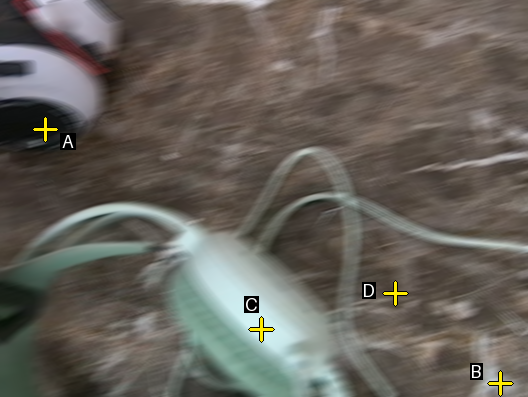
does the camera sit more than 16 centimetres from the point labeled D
yes

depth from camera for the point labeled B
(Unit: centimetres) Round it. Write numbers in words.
thirty centimetres

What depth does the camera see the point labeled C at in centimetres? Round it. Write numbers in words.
twenty-two centimetres

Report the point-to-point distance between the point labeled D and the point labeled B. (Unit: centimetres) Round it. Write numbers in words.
eight centimetres

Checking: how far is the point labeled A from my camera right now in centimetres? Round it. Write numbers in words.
thirty-six centimetres

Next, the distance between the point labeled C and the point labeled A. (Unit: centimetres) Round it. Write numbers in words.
twenty-three centimetres

